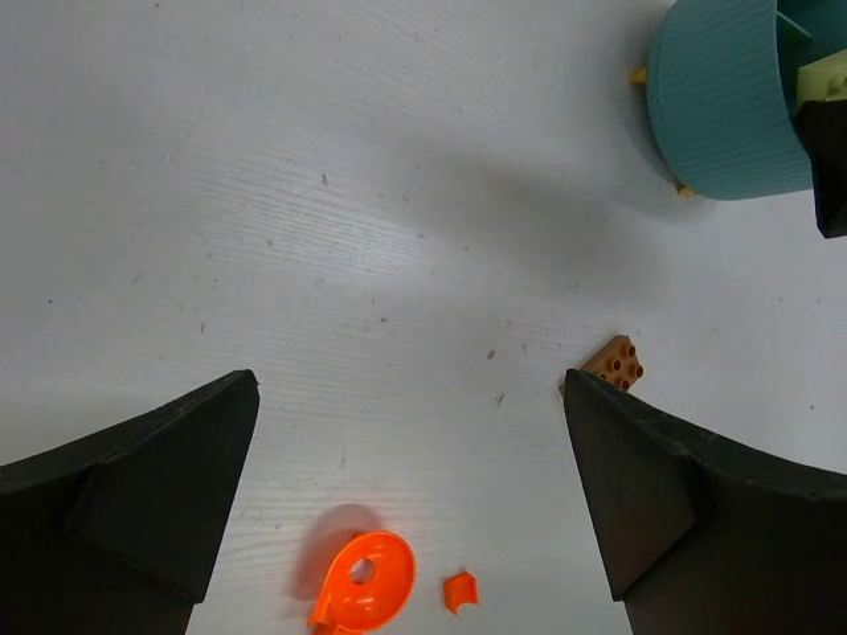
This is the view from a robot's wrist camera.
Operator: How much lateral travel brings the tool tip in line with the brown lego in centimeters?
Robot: 13.0 centimetres to the right
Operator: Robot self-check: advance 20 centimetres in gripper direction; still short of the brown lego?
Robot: No
